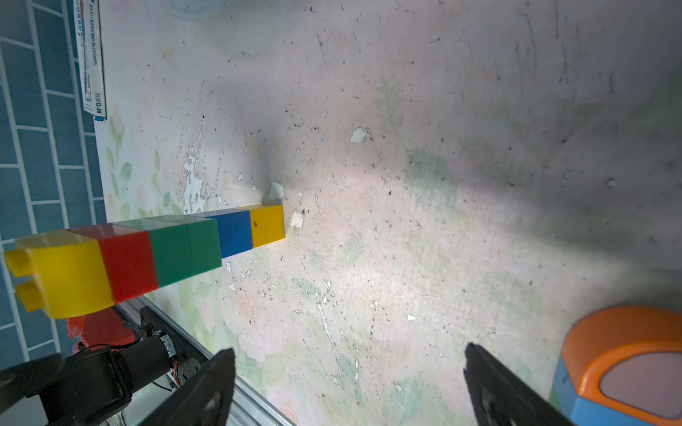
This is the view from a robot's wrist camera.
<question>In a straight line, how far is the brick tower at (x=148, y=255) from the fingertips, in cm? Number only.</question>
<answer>12.0</answer>
